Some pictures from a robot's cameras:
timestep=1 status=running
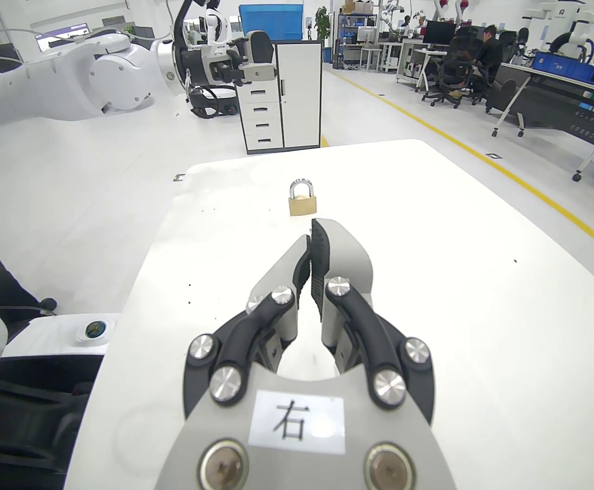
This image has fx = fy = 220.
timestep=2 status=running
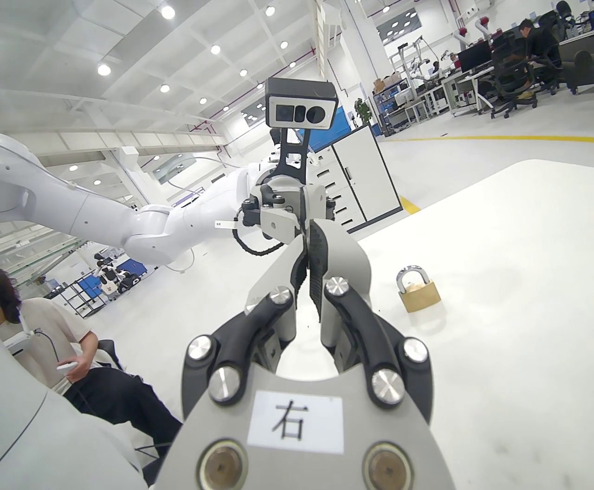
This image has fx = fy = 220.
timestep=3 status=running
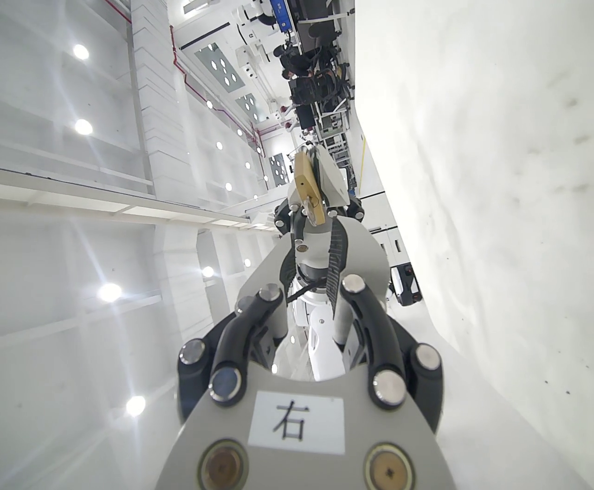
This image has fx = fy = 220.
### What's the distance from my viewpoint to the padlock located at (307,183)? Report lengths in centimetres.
16.0 cm.

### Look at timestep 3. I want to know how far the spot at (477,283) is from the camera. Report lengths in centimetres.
23.5 cm.

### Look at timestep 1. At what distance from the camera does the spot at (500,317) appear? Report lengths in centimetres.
21.5 cm.

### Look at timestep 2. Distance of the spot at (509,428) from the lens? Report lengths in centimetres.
13.9 cm.

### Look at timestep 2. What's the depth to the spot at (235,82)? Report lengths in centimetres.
534.6 cm.

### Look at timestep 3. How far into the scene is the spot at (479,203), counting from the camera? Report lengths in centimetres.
18.7 cm.

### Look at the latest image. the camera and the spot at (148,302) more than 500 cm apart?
No.

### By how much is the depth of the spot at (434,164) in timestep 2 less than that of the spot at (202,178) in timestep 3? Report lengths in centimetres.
133.8 cm.

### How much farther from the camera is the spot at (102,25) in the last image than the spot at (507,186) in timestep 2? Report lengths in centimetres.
242.8 cm.

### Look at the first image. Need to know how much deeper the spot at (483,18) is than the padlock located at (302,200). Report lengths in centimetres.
327.8 cm.

